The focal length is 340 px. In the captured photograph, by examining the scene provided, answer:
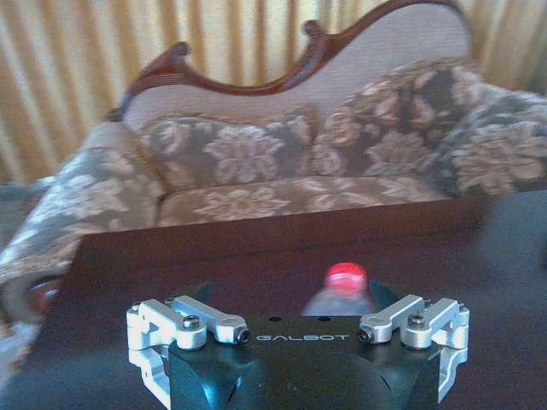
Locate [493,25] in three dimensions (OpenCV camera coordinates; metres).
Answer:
(1.370, -1.150, 2.086)

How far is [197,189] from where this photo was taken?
1.331 metres

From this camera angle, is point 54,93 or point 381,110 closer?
point 381,110

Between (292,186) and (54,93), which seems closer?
(292,186)

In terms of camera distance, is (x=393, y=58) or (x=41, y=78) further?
(x=41, y=78)

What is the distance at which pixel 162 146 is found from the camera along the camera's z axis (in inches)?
49.32

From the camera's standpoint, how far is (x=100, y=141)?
1275 millimetres

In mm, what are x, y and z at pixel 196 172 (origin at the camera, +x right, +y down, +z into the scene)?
(-304, -140, 1309)

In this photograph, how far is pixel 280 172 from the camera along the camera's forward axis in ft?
4.618

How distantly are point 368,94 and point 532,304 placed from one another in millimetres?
1208

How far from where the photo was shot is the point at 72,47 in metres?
1.751

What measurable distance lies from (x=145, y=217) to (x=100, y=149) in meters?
0.358

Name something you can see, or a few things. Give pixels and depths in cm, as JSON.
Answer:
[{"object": "red-capped bottle", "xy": [344, 289], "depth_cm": 32.2}]

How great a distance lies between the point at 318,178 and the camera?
142.0cm

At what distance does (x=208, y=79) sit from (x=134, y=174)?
594mm

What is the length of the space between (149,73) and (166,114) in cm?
22.9

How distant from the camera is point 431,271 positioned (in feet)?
1.248

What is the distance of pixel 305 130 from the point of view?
4.754 feet
